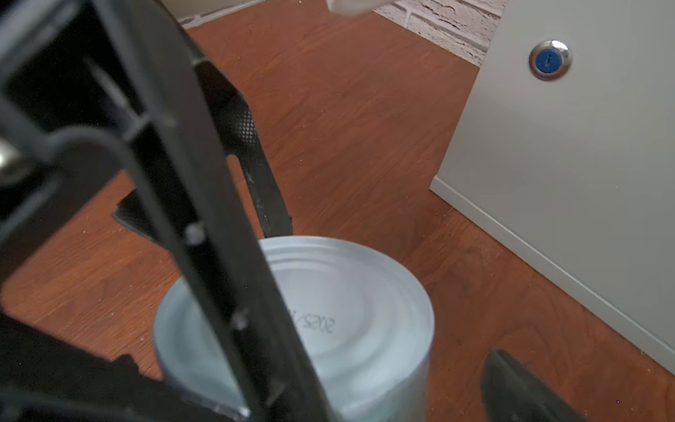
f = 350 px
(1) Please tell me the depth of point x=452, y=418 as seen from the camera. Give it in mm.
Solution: Depth: 281 millimetres.
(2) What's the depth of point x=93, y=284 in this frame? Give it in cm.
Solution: It's about 30.9 centimetres away.
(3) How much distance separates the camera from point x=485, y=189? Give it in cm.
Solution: Point x=485, y=189 sits about 34.7 centimetres away.
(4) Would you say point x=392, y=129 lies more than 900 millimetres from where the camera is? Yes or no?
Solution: no
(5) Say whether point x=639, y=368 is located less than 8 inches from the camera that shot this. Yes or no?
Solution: no
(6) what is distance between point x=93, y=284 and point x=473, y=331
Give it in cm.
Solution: 33.8 centimetres or so.
